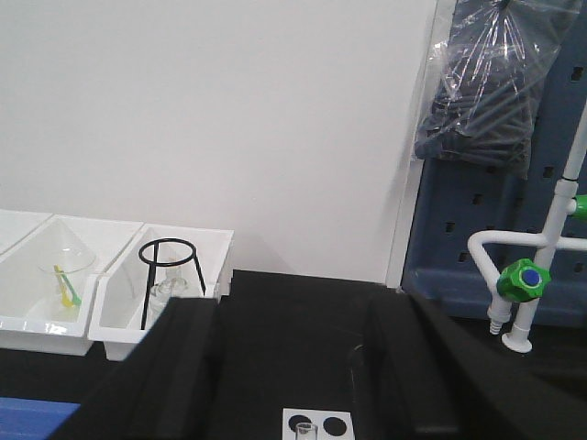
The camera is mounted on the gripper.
The distance from the camera to the surface at (70, 268) is 759 mm.
The distance from the camera to the surface at (200, 324) comes out to 102 mm.
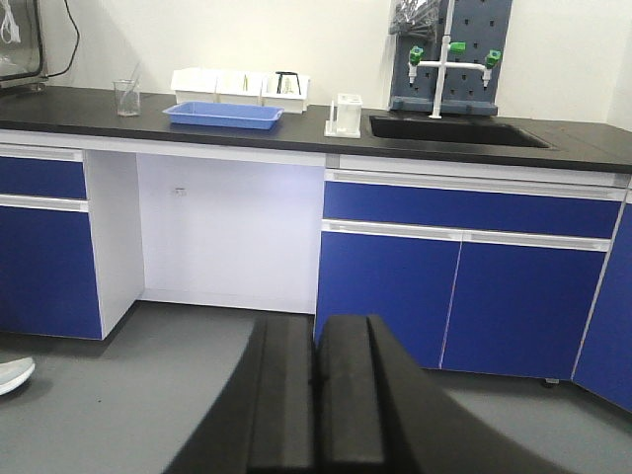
The distance from the camera to the surface at (388, 15) is 1817 mm.
The distance from the camera to the surface at (402, 366) comes out to 91 mm.
